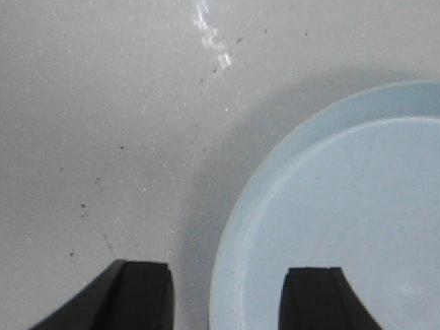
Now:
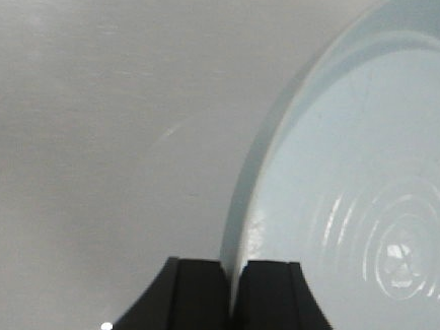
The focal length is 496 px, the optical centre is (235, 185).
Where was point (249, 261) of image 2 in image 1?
on the gripper
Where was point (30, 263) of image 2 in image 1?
[360, 152]
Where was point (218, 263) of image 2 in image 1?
on the gripper
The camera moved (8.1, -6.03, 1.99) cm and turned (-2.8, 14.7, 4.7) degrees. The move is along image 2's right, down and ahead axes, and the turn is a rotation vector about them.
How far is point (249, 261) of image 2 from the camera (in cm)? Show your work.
In image 1: it moves with the camera, so can't triangulate
Depth ≈ 11.5 cm
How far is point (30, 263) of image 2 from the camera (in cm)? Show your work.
In image 1: (360, 152)
Lens distortion: small
Corrected for the turn = (360, 152) rotated by (2.8, -14.7, -4.7) degrees = (227, 124)
Shift in x = 227 − 30 = 197 px
Pixels from centre = 227 − 235 = -8 px
Depth = (focal length × move right − pixels from centre × move ahead) ÷ shift = (496 × 8.1 − (-8) × 1.99) ÷ 197 = (4017.6 − (-15.92)) ÷ 197 = 4033.52 ÷ 197 = 20.5 cm
